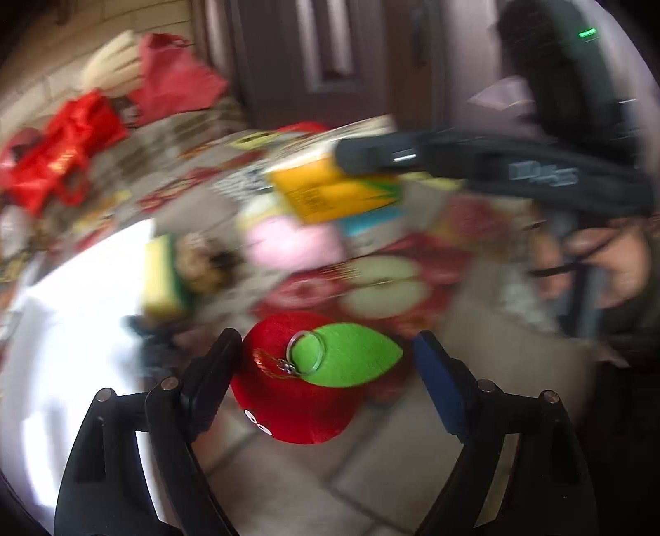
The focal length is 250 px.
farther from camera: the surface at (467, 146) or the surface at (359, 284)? the surface at (359, 284)
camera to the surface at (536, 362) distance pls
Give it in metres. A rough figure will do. 0.12 m
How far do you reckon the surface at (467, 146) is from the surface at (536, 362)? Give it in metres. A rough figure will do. 0.15 m
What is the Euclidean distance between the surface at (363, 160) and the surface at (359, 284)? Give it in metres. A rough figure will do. 0.10 m
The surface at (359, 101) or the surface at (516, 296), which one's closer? the surface at (516, 296)
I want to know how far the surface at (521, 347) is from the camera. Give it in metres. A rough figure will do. 0.13 m
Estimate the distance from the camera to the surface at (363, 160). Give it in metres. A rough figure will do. 0.11 m
